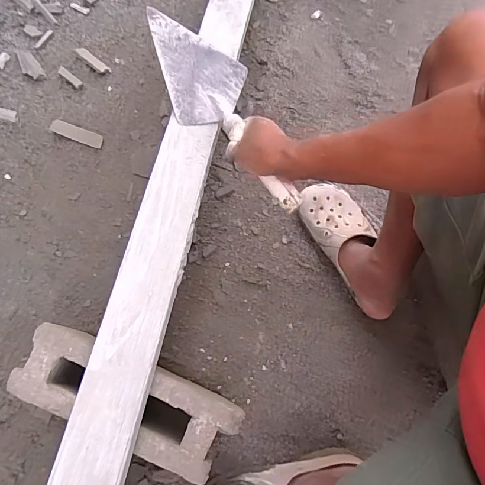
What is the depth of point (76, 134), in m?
0.775
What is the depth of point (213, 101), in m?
0.537
